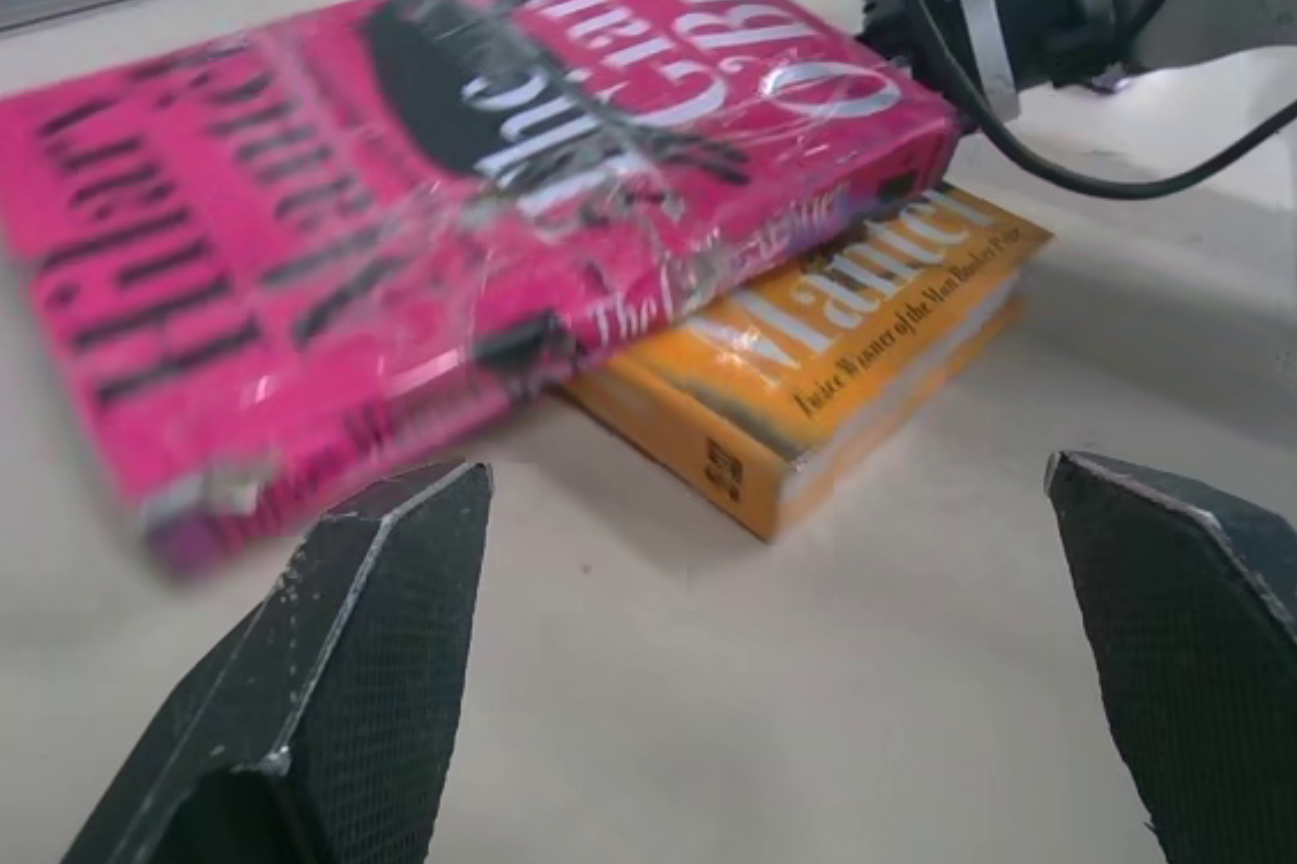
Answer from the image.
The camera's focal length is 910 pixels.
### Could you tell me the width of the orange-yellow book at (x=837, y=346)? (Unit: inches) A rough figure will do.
2 in

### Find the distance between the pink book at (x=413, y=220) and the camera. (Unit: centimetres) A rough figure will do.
22 cm

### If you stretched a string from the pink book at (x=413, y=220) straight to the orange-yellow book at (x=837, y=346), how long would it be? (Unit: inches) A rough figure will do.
4 in

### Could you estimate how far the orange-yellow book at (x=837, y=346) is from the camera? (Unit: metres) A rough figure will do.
0.23 m

